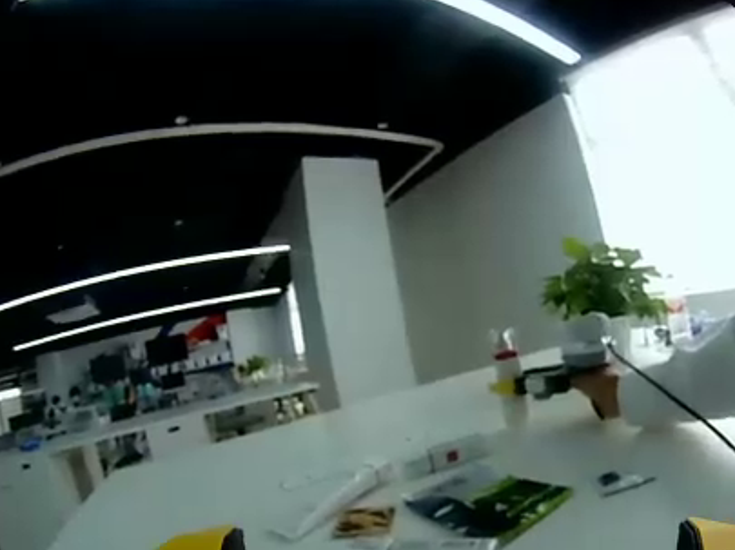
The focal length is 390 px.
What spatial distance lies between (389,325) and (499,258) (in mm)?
1001

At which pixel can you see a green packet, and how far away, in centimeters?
[494,505], 30.6 centimeters

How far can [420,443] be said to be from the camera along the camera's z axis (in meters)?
0.553

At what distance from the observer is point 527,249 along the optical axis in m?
2.446

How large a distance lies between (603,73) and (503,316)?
1.891 metres

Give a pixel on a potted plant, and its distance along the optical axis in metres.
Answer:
(599, 287), 0.842 metres

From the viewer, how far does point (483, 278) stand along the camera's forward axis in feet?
9.148

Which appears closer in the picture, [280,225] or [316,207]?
[316,207]

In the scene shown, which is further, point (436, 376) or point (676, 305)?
point (436, 376)

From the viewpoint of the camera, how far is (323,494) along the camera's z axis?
1.355ft

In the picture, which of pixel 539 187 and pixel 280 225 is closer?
pixel 539 187

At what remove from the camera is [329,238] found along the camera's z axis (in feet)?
9.832

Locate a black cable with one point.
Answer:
[726, 441]

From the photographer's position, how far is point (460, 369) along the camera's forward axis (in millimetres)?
3041

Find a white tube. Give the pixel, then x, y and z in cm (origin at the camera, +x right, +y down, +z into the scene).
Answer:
(331, 505), at (-5.1, 24.9, 37.1)

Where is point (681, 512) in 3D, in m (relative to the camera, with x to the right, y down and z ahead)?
(0.242, 0.180, 0.182)

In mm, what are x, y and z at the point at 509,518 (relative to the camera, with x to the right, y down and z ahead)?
(119, 214, 273)

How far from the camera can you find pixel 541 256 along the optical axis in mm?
2345

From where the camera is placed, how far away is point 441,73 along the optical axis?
236.5 centimetres

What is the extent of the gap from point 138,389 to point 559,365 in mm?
4712

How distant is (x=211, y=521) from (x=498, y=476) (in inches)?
14.05
